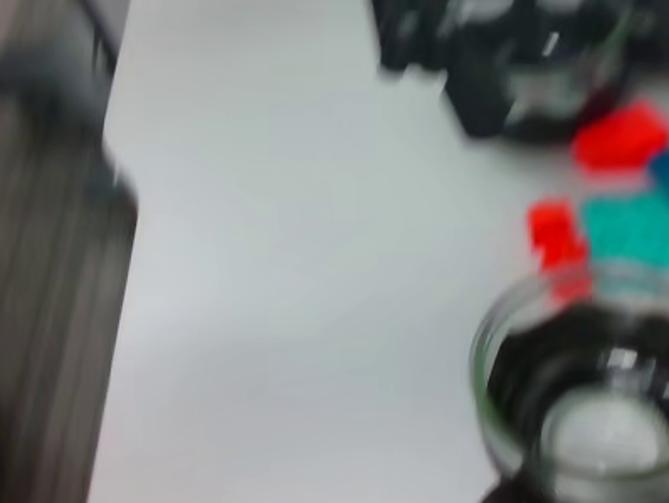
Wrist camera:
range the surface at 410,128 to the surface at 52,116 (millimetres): 1295
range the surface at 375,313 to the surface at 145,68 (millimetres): 197
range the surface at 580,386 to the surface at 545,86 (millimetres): 114
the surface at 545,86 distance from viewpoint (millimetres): 377
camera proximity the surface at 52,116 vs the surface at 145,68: surface at 145,68
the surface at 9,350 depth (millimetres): 1354
